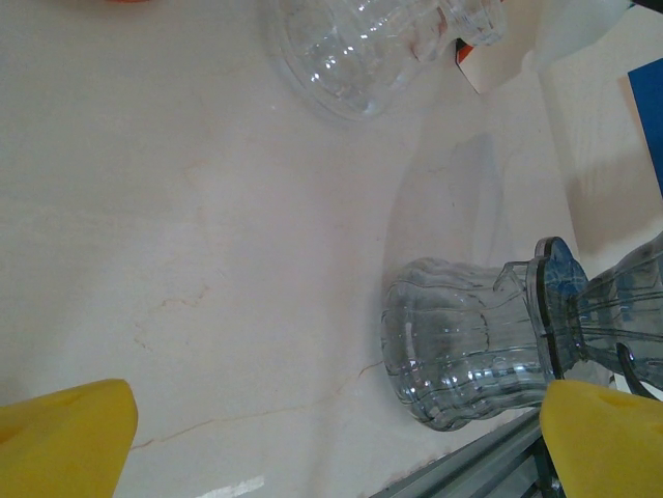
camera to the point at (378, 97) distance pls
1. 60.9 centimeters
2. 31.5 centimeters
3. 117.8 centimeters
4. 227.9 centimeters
2
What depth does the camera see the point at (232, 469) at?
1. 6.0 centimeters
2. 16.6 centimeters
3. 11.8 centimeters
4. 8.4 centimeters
2
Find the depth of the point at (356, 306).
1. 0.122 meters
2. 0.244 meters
2
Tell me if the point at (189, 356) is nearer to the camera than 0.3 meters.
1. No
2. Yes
2
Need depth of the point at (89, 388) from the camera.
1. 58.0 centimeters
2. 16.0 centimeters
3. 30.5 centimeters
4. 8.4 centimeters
4
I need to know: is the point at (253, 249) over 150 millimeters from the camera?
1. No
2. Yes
2
